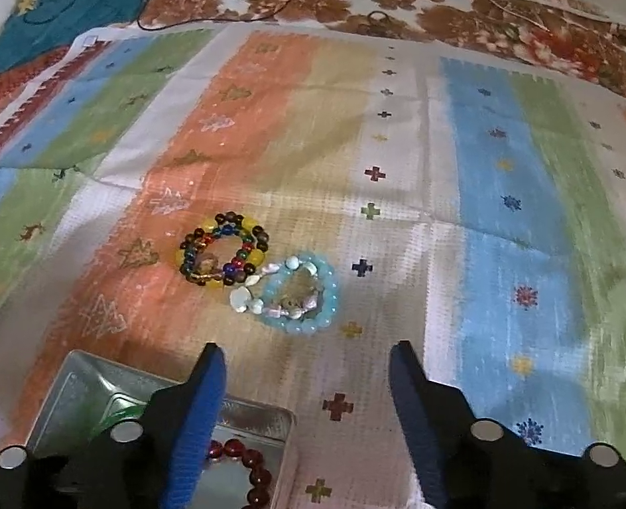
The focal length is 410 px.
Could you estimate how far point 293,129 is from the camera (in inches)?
17.28

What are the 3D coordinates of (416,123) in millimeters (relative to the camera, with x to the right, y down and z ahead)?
(120, -153, 447)

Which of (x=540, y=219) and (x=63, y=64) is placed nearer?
(x=540, y=219)

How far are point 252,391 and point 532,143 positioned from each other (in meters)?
0.425

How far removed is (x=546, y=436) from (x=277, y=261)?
24.7 centimetres

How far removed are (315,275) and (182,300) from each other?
10.6cm

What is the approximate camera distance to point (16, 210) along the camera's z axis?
0.364 meters

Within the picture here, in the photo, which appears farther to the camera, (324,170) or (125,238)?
(324,170)

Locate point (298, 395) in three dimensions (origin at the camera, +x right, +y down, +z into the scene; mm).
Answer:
(-9, 93, 260)

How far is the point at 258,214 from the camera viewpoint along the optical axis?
359 mm

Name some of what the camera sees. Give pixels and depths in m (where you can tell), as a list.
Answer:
- light blue bead bracelet (298, 300)
- red bead bracelet (243, 498)
- green bangle (126, 411)
- floral bedspread (514, 22): 0.644 m
- multicoloured bead bracelet (223, 254)
- metal tin (75, 387): 0.206 m

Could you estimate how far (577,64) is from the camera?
1.952ft

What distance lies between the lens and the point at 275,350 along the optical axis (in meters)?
0.281

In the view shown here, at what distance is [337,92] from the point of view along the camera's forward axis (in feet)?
1.604

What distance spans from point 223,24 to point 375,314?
2.015 ft

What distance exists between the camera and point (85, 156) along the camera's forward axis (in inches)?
16.34

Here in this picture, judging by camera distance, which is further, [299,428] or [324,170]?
[324,170]

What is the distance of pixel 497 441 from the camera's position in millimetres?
71
